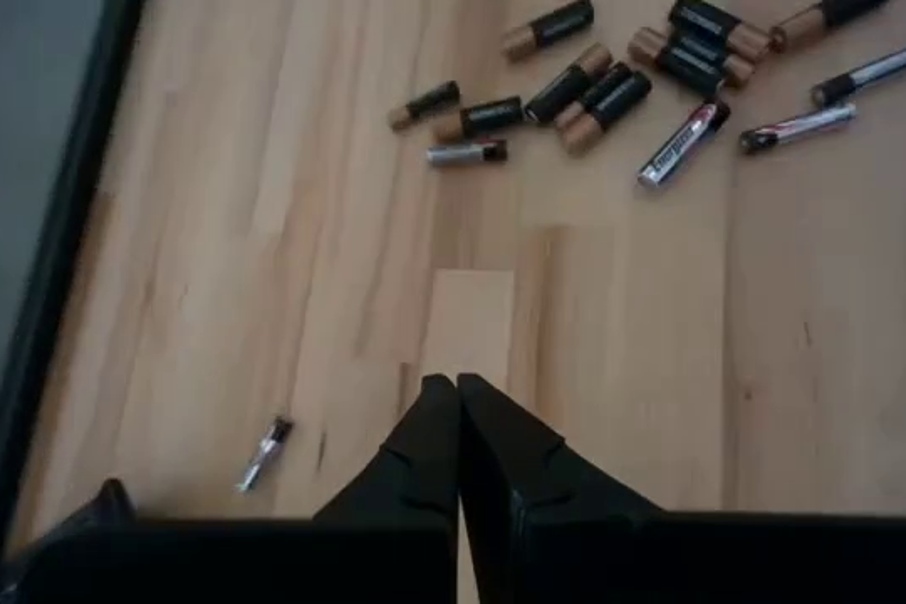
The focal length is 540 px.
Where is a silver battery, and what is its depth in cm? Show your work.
Location: (707, 118)
Endpoints: (642, 184), (722, 105)
Apparent size = sqrt((722 - 642)^2 + (184 - 105)^2) = 112 px
Physical size: about 4.9 cm
Distance from the camera = focal length * physical size / apparent size = 540 * 4.9 / 112 = 23.6 cm
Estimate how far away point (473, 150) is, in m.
0.286
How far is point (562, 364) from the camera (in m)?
0.256
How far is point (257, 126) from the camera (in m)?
0.346
